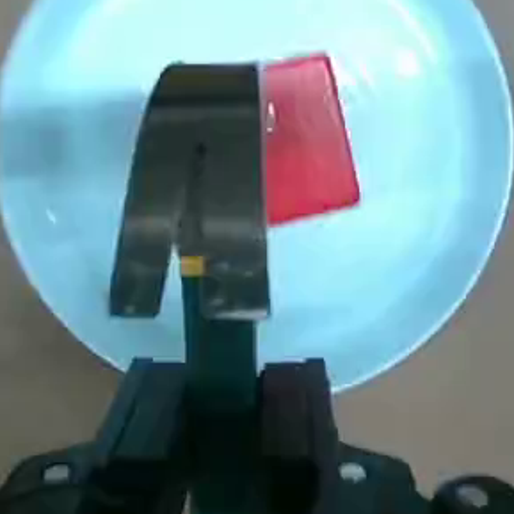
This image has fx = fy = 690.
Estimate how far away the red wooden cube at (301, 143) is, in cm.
22.0
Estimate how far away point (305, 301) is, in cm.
27.2
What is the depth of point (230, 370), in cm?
12.3
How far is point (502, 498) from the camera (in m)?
0.096
